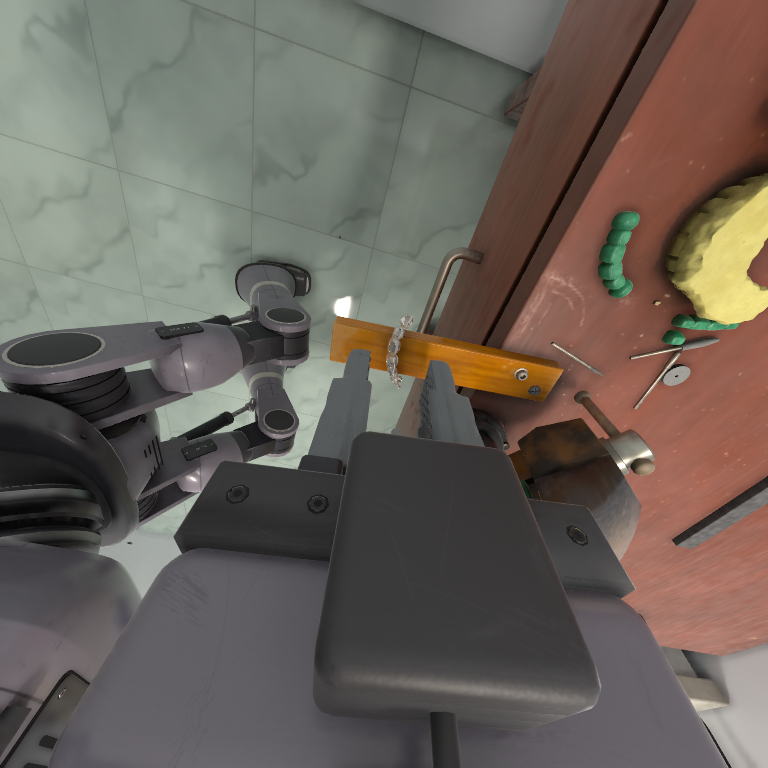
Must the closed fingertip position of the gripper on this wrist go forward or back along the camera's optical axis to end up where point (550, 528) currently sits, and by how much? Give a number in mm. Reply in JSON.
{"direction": "back", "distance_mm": 89}

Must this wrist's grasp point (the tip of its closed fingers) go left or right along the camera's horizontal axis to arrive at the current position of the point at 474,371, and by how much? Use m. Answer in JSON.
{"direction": "right", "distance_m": 0.051}

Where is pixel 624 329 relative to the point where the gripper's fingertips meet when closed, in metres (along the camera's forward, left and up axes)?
(0.019, -0.139, 0.029)

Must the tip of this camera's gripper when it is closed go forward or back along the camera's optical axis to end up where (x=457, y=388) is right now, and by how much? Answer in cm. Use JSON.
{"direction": "forward", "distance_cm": 8.5}

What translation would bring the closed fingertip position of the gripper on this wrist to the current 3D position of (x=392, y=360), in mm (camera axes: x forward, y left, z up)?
(13, 2, 10)

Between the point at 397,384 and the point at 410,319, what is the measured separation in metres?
0.04

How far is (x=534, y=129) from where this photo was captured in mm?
220

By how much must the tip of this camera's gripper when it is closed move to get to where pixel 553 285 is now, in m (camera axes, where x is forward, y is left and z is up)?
(0.006, -0.089, 0.052)

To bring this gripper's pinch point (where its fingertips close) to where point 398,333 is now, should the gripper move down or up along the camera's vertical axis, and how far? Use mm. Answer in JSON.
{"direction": "up", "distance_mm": 26}

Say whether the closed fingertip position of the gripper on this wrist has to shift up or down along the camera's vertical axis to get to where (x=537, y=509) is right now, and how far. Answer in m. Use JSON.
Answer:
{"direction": "down", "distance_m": 0.035}

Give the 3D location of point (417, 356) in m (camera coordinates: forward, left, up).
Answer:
(0.180, -0.021, 0.017)

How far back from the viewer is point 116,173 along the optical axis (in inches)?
33.74

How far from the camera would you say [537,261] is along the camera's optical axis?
6.65 inches

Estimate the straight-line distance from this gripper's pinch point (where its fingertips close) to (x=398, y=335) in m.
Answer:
0.03

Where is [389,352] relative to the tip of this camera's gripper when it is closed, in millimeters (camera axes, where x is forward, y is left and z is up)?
(14, 3, 15)

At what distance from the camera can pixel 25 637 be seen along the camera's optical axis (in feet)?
0.71

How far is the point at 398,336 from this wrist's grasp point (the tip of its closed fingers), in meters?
0.03

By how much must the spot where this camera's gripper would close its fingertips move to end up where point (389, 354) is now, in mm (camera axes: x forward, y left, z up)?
(16, 3, 14)
